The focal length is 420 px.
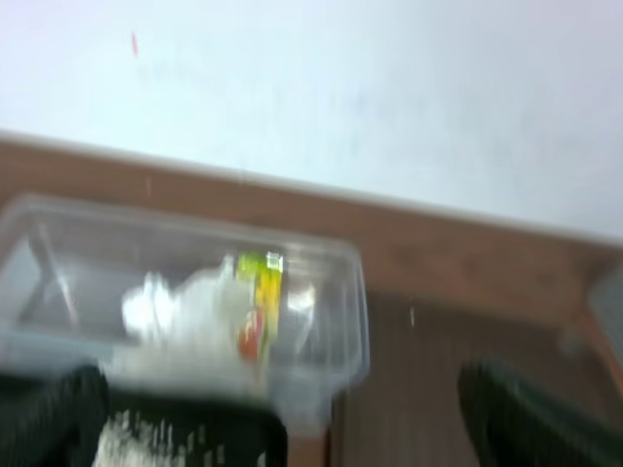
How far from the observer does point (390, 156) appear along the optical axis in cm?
57.8

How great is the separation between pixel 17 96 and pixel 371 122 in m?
0.469

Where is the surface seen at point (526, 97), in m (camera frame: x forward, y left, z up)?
(0.514, -0.252, 0.160)

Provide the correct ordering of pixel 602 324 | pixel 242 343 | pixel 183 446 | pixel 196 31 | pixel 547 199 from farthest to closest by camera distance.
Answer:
pixel 547 199, pixel 602 324, pixel 196 31, pixel 242 343, pixel 183 446

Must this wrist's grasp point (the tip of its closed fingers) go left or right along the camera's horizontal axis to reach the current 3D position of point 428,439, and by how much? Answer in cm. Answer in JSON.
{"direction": "right", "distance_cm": 11.6}

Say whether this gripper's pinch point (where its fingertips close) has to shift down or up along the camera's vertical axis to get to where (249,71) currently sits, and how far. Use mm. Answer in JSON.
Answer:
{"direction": "up", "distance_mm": 228}

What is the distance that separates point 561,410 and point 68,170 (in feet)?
2.042

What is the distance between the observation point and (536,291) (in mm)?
570

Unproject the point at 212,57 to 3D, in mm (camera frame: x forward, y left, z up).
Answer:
(491, 118, 208)

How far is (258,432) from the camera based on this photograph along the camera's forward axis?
0.362 meters

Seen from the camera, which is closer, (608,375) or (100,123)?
(608,375)

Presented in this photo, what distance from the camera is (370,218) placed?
23.96 inches

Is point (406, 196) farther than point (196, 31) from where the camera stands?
Yes

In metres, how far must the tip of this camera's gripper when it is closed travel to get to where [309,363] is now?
0.339

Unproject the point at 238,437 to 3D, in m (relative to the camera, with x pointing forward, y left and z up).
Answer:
(0.359, 0.064, -0.177)

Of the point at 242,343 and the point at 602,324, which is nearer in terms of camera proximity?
the point at 242,343

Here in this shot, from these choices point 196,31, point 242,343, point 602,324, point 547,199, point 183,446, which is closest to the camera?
point 183,446

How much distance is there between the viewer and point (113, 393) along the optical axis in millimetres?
346

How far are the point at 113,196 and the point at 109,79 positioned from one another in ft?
0.484

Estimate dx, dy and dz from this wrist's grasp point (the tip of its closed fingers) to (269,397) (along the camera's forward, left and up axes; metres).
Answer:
(0.244, 0.027, -0.099)

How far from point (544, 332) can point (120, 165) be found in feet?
1.939

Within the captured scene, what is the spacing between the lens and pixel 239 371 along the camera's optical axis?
11.94 inches

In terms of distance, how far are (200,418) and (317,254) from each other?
178 millimetres

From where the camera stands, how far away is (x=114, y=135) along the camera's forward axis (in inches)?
22.34

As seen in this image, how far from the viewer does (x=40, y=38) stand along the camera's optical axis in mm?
479

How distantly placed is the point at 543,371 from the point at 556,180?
0.265m

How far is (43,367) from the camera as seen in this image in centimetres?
31.3
